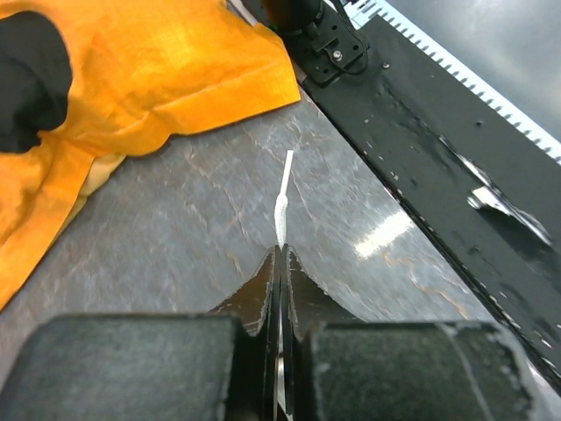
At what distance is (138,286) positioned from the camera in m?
0.389

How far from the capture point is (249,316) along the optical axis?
79 mm

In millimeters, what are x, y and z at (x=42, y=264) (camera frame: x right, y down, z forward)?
(-320, 69, 447)

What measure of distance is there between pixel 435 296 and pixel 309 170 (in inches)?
6.59

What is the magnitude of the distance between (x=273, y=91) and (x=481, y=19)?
0.723 ft

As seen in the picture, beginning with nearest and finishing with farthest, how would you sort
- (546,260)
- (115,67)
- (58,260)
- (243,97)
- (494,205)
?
(546,260) < (494,205) < (115,67) < (243,97) < (58,260)

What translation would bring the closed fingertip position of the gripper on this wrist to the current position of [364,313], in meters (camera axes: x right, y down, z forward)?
(0.071, 0.071, 0.154)

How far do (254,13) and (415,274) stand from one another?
0.369m

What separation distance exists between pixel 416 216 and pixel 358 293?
0.290 ft

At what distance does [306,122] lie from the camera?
1.231 ft

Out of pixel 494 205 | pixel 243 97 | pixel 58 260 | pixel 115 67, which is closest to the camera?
pixel 494 205

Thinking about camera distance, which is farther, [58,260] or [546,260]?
[58,260]

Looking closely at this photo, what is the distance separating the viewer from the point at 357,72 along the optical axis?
0.362m

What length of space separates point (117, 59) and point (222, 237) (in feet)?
0.667

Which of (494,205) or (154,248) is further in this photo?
(154,248)

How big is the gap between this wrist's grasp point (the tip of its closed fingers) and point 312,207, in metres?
0.201

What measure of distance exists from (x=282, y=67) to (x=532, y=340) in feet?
1.101

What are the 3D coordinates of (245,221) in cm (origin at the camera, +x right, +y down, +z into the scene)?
(-4.2, 1.0, 36.6)

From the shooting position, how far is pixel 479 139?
30.8 cm

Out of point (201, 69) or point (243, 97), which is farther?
point (243, 97)

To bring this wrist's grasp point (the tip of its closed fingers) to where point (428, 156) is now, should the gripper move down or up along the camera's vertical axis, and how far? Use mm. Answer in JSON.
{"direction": "up", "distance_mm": 70}

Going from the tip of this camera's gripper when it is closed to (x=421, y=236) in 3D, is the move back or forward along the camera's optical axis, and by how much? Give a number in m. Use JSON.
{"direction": "forward", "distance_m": 0.156}

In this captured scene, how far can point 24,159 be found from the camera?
1.206 ft

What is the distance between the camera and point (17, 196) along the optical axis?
0.383 m

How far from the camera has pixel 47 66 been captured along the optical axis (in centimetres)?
32.5

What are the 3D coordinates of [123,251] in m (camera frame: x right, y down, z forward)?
(-0.195, 0.047, 0.409)

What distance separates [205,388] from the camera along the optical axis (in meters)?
0.030
